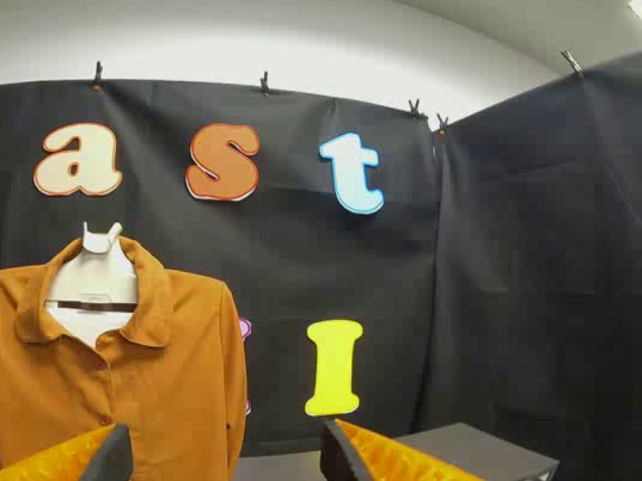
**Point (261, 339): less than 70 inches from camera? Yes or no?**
Yes

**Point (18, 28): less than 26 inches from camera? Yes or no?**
No

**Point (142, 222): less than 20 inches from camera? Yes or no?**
No

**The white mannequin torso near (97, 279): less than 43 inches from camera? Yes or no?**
Yes

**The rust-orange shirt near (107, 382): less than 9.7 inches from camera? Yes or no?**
No

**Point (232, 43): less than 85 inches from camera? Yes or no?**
Yes

